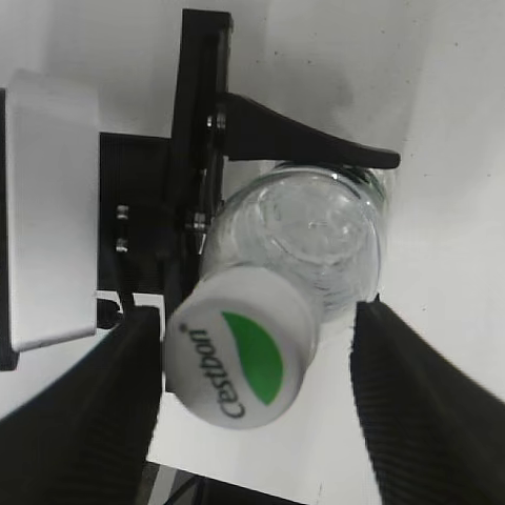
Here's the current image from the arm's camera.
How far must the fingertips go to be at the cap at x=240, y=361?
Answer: 1.9 centimeters.
